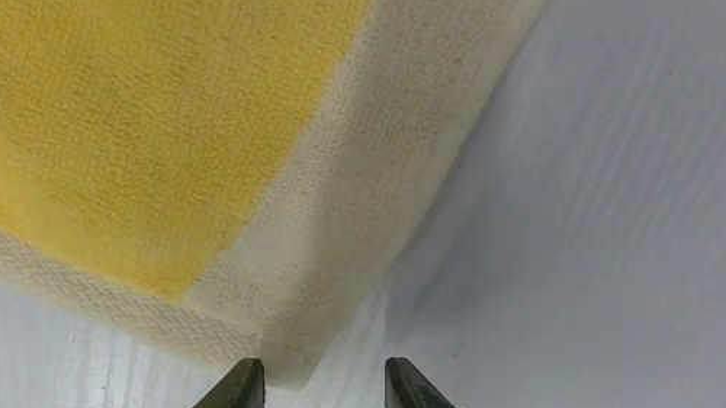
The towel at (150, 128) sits 2.6in from the gripper's fingertips.
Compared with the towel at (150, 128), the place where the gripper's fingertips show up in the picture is lower.
